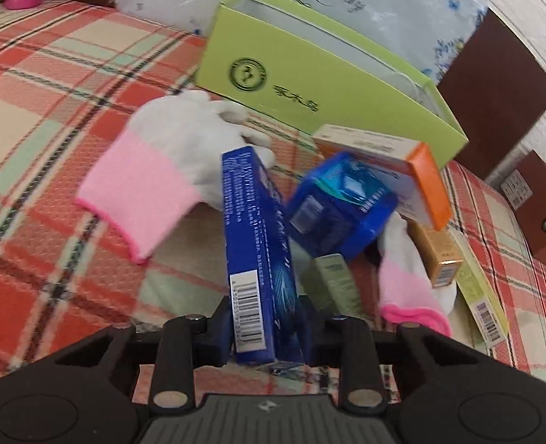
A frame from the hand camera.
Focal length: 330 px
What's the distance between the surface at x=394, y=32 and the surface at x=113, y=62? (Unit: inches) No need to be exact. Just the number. 14
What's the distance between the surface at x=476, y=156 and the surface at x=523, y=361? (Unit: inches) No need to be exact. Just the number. 14
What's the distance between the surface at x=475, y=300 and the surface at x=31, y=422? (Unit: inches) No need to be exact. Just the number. 12
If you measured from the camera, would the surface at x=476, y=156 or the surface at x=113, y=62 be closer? surface at x=113, y=62
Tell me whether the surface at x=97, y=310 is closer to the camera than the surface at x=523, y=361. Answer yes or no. Yes
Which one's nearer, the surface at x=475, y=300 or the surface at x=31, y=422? surface at x=31, y=422
